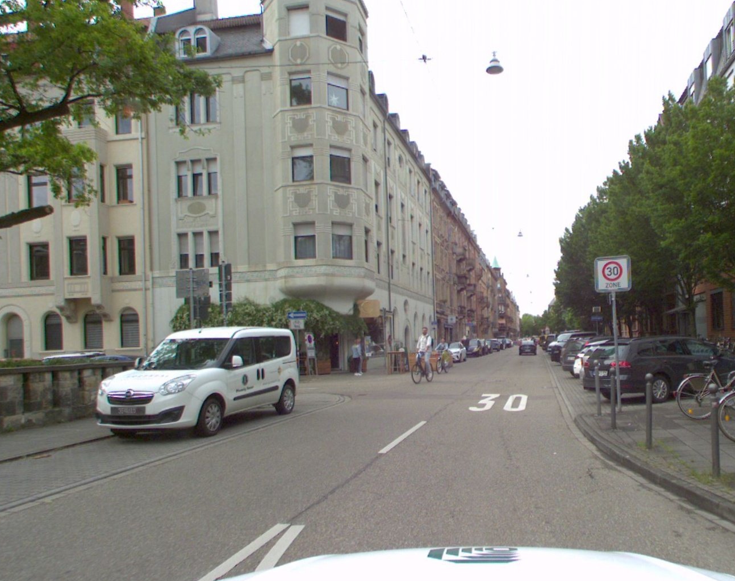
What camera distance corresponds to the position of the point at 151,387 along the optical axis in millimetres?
9172

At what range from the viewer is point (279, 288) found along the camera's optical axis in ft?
91.9

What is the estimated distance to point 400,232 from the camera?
38714mm

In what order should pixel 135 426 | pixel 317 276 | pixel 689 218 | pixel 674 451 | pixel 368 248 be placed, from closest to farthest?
pixel 674 451
pixel 135 426
pixel 689 218
pixel 317 276
pixel 368 248

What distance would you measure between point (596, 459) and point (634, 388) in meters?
5.41

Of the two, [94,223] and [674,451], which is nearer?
[674,451]

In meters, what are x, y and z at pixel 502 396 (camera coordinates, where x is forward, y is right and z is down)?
(14.95, 3.86, 2.92)

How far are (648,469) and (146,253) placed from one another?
95.2ft

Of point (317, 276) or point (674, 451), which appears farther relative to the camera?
point (317, 276)

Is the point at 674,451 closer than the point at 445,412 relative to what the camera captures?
Yes

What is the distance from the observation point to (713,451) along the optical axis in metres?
5.94

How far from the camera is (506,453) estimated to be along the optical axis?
7.07 m

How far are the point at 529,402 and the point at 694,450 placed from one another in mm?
6881

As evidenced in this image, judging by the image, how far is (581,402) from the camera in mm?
12279

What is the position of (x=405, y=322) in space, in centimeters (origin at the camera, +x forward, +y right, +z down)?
(3856, 292, 222)

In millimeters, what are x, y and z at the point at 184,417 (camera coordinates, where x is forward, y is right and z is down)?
(9129, -2750, 1985)

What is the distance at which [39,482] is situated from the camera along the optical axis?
6.86 metres

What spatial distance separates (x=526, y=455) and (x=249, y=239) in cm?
2381

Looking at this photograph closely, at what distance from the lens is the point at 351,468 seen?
665 cm

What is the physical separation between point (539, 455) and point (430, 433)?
7.75 feet

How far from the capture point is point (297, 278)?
89.3ft

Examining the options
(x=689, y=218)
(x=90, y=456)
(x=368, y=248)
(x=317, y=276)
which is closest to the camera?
(x=90, y=456)

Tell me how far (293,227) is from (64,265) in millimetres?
12167
